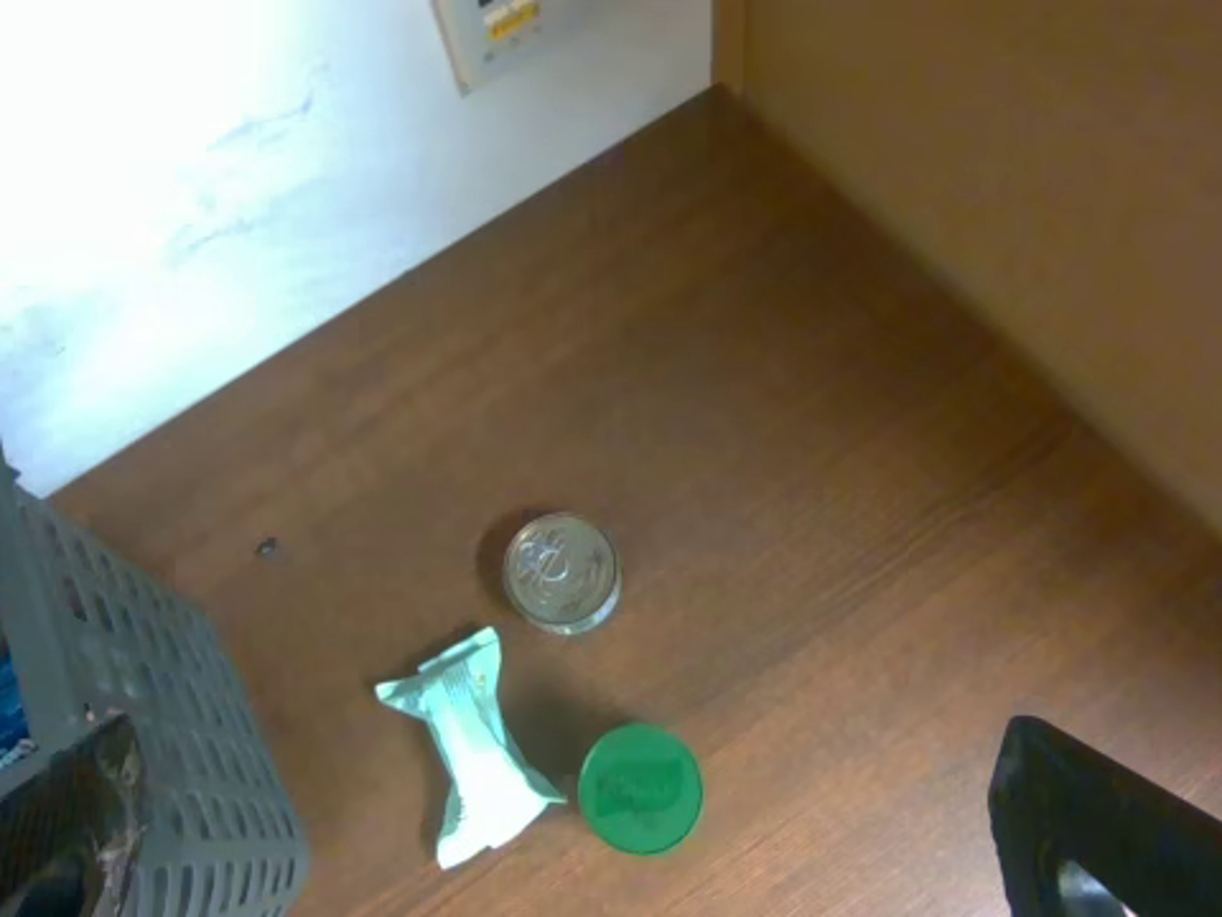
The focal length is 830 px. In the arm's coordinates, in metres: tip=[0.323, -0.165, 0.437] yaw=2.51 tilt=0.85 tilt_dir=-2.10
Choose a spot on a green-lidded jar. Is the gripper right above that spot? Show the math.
Green-lidded jar: at (642, 773)
Where the gripper would land: (655, 807)
Offset right in the image ≈ -0.006 m
Offset up in the image ≈ 0.017 m
Image right, in the arm's axes = (cos(yaw), sin(yaw)) = (cos(2.51), sin(2.51)) = (-0.807, 0.590)
Image up, in the arm's axes = (-sin(yaw), cos(yaw)) = (-0.590, -0.807)
Move = offset right × image right + offset up × image up = -0.006 × (-0.807, 0.590) + 0.017 × (-0.590, -0.807) = (-0.005, -0.017) m
Target = tip + move = (0.323, -0.165) + (-0.005, -0.017) = (0.318, -0.182) m
Length of the move = √((-0.005)² + (-0.017)²) = 0.018 m
Lined up (within 0.02 m)? 0.018 < 0.02, so yes
